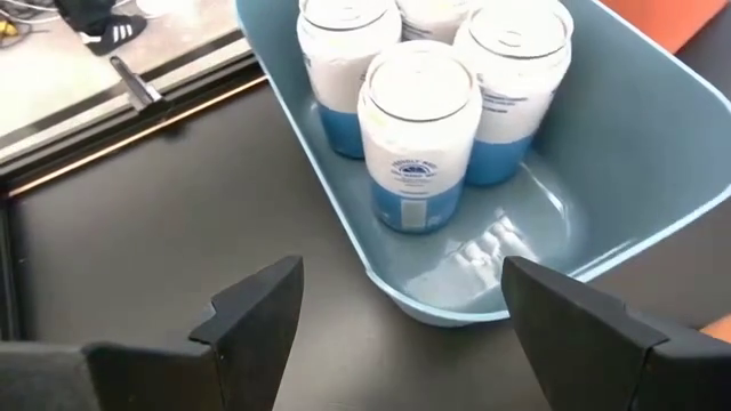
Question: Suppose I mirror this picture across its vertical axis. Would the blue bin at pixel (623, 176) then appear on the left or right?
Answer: left

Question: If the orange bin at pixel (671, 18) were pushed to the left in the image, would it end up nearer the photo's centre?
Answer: yes

